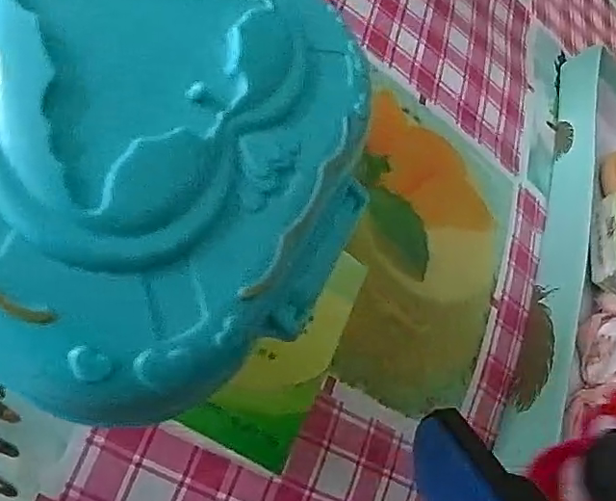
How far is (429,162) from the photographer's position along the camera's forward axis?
0.730ft

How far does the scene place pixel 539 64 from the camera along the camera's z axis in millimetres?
299

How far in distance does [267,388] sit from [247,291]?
0.07 metres

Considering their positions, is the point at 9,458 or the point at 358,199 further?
the point at 9,458

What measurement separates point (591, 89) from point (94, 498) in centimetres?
27.7

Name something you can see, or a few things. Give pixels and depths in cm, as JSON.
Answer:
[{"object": "teal box", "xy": [64, 156], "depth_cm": 6.1}]

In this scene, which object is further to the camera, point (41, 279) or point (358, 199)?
point (358, 199)

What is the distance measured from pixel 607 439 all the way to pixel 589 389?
11.0 cm

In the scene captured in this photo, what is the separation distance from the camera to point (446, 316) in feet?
0.69

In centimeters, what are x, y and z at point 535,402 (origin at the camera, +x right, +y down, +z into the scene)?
(8.5, 5.3, 20.0)

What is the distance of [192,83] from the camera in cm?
7.3

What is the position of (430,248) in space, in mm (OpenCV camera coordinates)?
(45, -1, 212)

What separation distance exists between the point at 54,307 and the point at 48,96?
24 mm

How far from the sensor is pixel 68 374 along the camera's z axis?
0.196ft

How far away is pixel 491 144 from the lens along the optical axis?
9.85 inches

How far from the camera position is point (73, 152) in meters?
0.06

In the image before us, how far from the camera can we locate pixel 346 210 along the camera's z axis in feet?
0.30

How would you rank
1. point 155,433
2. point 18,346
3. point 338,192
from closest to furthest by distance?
point 18,346 → point 338,192 → point 155,433
